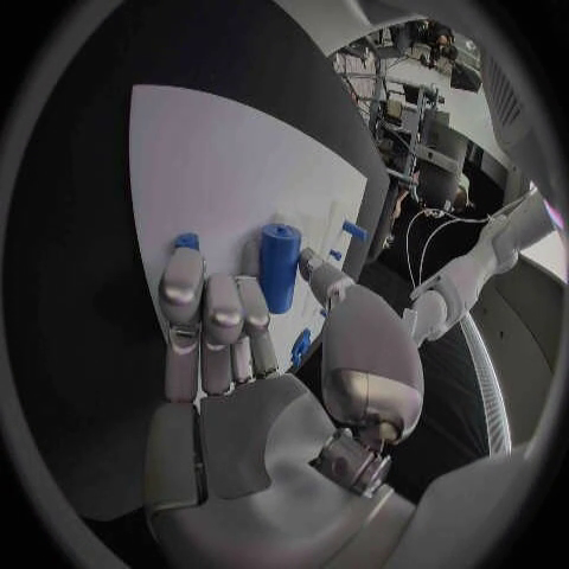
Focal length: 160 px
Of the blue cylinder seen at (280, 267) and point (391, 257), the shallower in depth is the blue cylinder seen at (280, 267).
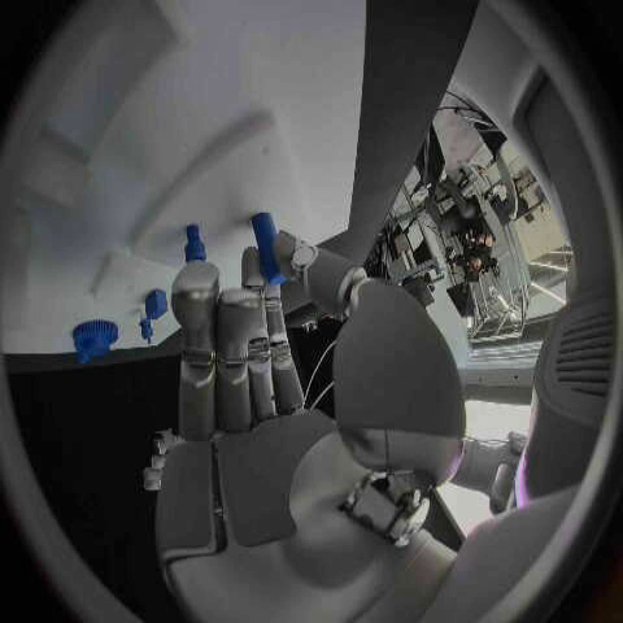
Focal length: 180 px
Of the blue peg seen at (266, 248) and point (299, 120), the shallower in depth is point (299, 120).
